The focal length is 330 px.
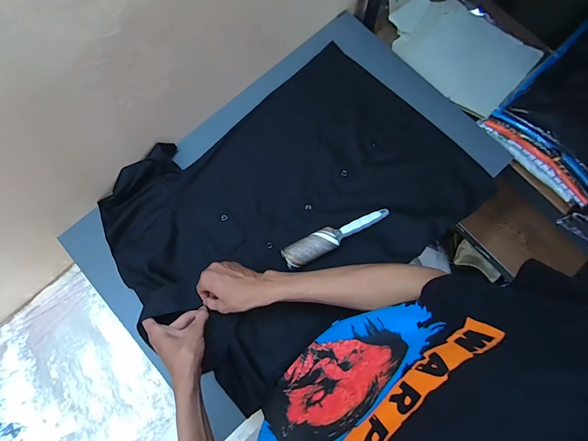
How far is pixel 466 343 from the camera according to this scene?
0.990ft

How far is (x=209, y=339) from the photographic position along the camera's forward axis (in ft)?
1.994

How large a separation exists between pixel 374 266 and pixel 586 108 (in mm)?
563

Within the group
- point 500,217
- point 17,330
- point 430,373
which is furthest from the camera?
point 500,217

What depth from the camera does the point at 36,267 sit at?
74.9cm

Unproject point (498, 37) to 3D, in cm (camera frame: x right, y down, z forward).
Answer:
(51.1, -45.5, 82.8)

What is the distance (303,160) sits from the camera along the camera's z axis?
71.7 centimetres

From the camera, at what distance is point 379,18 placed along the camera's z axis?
81.6 cm

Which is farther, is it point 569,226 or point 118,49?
point 569,226

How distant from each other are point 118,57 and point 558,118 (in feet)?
2.703

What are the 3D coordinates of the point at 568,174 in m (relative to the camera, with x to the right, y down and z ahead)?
(0.552, -0.093, 0.669)

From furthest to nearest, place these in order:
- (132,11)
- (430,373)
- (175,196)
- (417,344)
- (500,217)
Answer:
(500,217) → (175,196) → (132,11) → (417,344) → (430,373)

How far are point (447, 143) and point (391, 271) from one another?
0.404 metres

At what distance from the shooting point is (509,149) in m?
0.739

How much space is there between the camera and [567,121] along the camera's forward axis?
0.685 meters

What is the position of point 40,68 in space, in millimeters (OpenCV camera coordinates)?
(-425, -255, 558)

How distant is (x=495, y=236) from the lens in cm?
112.8

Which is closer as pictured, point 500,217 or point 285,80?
point 285,80

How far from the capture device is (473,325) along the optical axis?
0.319 meters

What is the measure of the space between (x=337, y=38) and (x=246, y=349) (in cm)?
69.9

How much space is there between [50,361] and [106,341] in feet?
0.435

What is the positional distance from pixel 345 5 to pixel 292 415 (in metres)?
0.835
